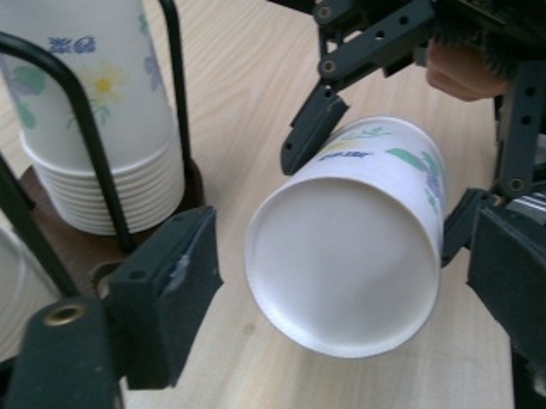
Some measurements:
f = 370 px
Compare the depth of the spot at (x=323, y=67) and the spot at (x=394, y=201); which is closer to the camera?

the spot at (x=394, y=201)

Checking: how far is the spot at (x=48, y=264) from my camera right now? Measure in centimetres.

roughly 15.6 cm

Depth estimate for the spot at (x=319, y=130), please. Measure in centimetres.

roughly 15.0 cm

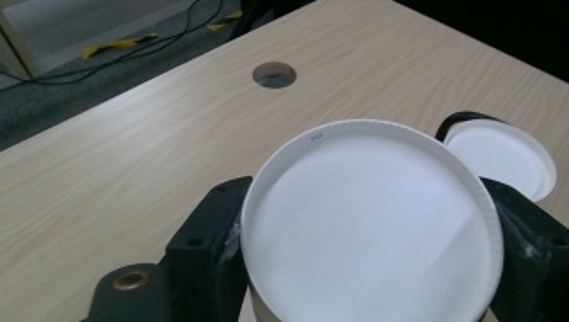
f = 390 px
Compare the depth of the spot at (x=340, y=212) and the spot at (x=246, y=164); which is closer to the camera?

the spot at (x=340, y=212)

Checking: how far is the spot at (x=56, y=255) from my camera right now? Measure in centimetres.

roughly 29.7 cm

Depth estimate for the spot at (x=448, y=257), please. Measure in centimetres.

roughly 7.6 cm

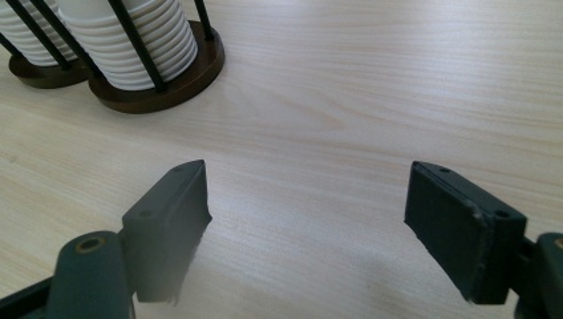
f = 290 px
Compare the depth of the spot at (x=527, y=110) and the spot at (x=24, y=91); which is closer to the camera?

the spot at (x=527, y=110)

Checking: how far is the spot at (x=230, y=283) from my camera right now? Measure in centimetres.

roughly 13.1 cm

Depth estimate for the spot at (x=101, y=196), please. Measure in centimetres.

roughly 16.8 cm

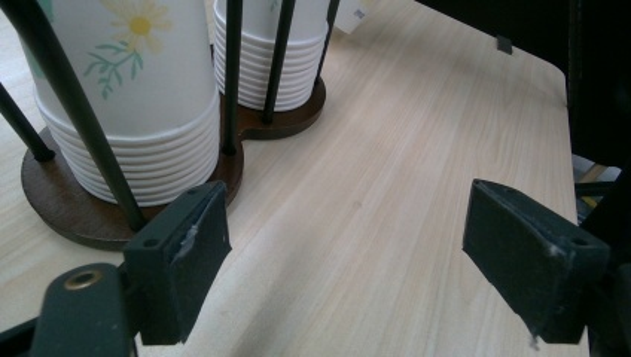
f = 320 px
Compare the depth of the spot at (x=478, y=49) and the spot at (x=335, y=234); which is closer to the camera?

the spot at (x=335, y=234)

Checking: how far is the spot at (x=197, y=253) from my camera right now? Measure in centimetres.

roughly 7.5 cm

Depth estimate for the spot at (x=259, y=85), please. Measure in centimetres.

roughly 20.3 cm

